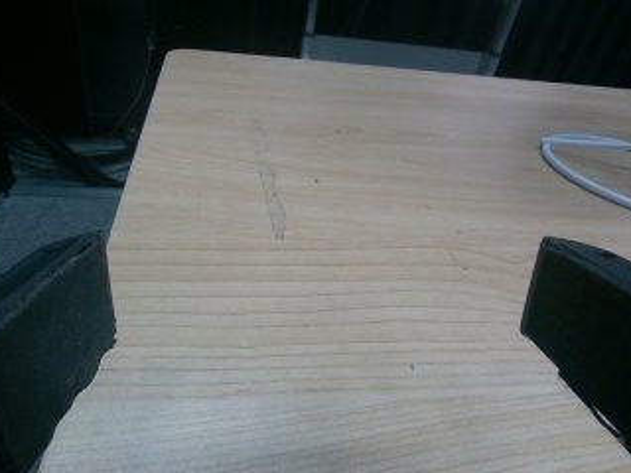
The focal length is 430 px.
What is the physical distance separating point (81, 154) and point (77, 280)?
5.451 ft

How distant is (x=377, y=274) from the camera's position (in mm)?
202

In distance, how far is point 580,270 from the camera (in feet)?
0.271

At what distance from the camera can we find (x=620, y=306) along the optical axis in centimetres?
7.5

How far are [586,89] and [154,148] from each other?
1.823 ft

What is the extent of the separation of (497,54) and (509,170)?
1605mm

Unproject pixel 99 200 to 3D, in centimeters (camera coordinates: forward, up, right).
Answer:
(132.9, 11.8, -70.0)

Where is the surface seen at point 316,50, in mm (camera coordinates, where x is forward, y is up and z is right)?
(1728, 751, 1)

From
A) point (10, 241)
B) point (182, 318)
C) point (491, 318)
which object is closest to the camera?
point (182, 318)

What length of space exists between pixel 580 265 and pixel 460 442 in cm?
8.4

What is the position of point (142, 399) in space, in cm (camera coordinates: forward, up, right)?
(13.2, -5.2, -5.5)

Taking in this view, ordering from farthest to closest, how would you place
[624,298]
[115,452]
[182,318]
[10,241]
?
[10,241] → [182,318] → [115,452] → [624,298]

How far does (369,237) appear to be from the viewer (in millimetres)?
226

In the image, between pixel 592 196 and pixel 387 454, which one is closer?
pixel 387 454

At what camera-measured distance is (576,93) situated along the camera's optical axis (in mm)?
545

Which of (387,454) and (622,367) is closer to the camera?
(622,367)

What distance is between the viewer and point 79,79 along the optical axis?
1.396 meters

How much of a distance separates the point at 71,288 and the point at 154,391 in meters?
0.077

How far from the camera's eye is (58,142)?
1295mm

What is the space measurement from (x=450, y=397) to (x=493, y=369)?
0.083 feet

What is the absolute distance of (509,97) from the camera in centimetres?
48.9

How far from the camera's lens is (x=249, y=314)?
169mm
